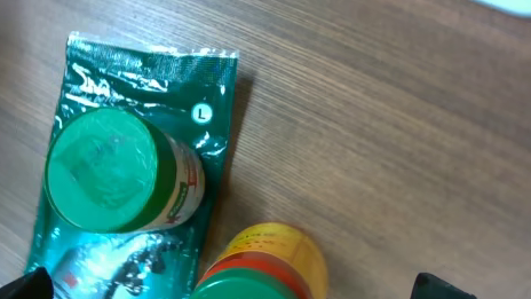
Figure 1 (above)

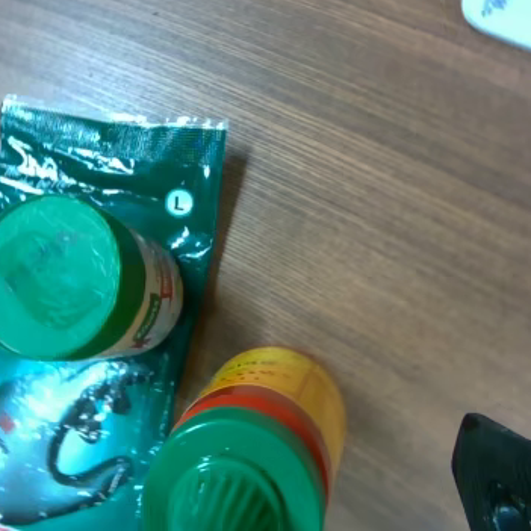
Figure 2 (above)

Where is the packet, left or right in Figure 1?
left

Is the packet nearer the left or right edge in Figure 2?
left

